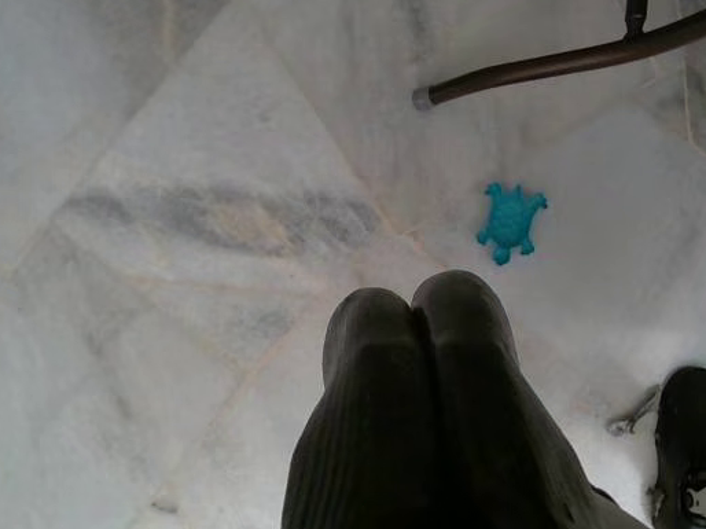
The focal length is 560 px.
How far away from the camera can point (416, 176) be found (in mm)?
661

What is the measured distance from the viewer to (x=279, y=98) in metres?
0.689

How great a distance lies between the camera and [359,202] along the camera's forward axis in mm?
666

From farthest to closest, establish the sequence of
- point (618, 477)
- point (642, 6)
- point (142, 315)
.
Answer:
point (142, 315) > point (618, 477) > point (642, 6)

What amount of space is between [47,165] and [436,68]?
497 millimetres

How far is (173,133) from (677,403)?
66.5 cm

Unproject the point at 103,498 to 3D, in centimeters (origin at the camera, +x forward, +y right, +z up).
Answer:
(67.3, -30.1, -28.2)

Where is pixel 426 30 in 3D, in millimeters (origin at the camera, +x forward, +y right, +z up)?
(676, 88, 280)

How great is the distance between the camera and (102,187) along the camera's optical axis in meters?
0.706

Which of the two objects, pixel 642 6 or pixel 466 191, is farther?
pixel 466 191

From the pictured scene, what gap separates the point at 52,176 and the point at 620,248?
0.692m

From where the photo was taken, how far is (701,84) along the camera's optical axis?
638 millimetres

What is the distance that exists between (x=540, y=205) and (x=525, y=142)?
0.078 m

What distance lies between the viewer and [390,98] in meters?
0.673

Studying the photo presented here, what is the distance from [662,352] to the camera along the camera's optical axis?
24.12 inches

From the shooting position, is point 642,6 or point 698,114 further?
point 698,114

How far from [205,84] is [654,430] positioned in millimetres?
667

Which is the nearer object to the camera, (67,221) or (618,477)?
(618,477)

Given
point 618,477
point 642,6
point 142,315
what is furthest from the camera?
point 142,315

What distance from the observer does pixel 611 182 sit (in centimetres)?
63.6

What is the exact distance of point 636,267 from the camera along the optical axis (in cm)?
62.4

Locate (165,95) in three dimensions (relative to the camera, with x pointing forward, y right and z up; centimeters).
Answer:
(70.6, -23.2, 20.9)

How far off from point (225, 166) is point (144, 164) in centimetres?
10.3
